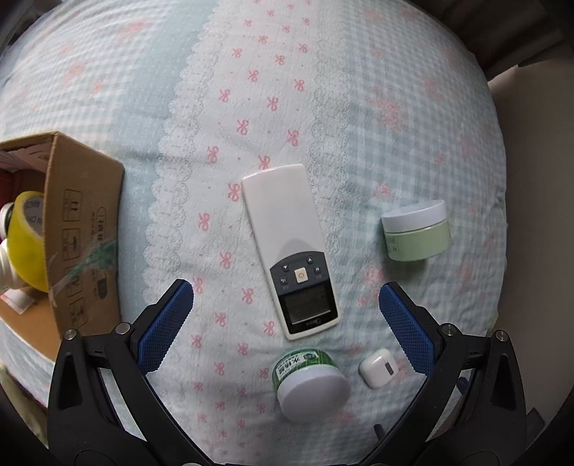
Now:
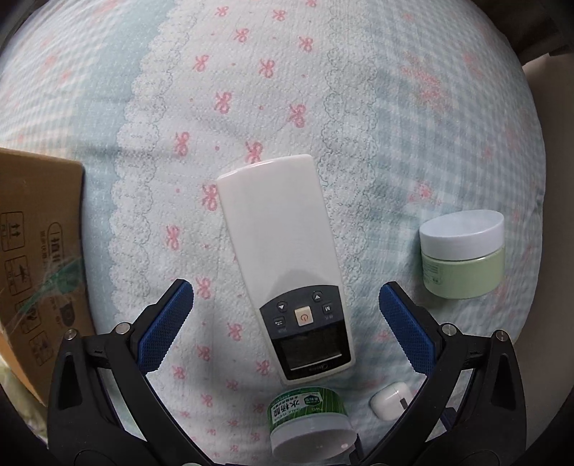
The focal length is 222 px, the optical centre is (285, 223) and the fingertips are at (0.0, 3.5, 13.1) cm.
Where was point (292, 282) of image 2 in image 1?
[292, 248]
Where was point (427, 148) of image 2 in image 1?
[386, 158]
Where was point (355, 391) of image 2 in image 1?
[344, 354]
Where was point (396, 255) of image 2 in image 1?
[365, 234]
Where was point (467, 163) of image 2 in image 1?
[421, 168]
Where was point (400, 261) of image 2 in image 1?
[369, 239]
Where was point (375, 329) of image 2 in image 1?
[355, 294]
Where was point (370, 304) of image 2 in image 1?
[348, 272]
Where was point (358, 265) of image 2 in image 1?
[337, 240]
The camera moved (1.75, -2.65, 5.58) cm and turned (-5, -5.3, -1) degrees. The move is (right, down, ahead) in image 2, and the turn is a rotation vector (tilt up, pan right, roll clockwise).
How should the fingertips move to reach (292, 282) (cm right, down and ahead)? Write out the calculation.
In image 1: (292, 248)
Lens distortion: small
Corrected for the turn = (292, 248) rotated by (5, 5.3, 1) degrees = (312, 229)
Disparity in y = 229 - 282 = -53 px
Pixels from centre = 229 - 223 = 6 px
Depth = (focal length * move down - pixels from centre * move ahead) / disparity = (222 * (-2.65) - 6 * 5.58) / (-53) = (-588.3 - 33.48) / (-53) = -621.78 / (-53) = 11.7 cm
Right of the camera = (x - centre x) * depth / focal length = (292 - 285) * 11.7 / 222 = 0.4 cm
Down from the camera = (y - centre y) * depth / focal length = (282 - 223) * 11.7 / 222 = 3.1 cm
Offset = (right, down, depth) - fingertips = (0.4, 3.1, 11.7) - (0.0, 3.5, 13.1) = (0.4, -0.4, -1.4) cm
Between the fingers? yes
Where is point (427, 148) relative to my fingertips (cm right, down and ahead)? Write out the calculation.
In image 1: (386, 158)
Lens distortion: too large to triangulate
Depth by eye: about 13.8 cm
Right of the camera: about 10.9 cm
Down from the camera: about -5.7 cm
Offset = (right, down, depth) - fingertips = (10.9, -5.7, 13.8) - (0.0, 3.5, 13.1) = (10.9, -9.2, 0.7) cm
Between the fingers? no
